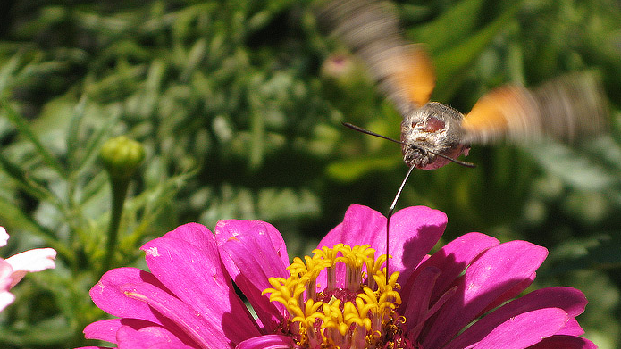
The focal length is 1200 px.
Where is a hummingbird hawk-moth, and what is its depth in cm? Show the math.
Position in the image: (443, 121)
Edges: (320, 20), (596, 132)
Apparent size = √((596 − 320)² + (132 − 20)²) = 298 px
Real size ≈ 4.2 cm
Distance = focal length × real size ÷ apparent size = 1200 × 4.2 ÷ 298 = 16.9 cm
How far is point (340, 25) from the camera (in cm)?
19.2
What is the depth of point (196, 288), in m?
0.166
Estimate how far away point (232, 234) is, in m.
0.172
